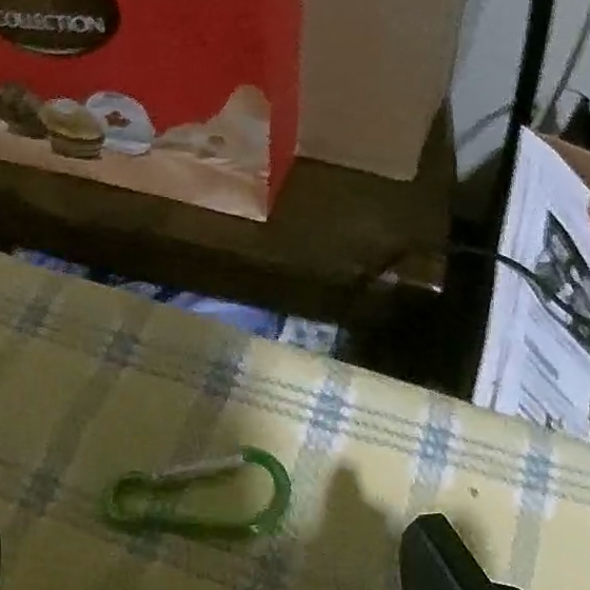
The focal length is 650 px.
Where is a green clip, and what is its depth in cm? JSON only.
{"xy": [137, 506], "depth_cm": 15.2}
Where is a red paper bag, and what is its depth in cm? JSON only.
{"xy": [107, 30], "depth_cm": 39.3}
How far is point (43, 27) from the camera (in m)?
0.406
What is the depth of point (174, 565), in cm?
14.2
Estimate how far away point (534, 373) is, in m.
0.344
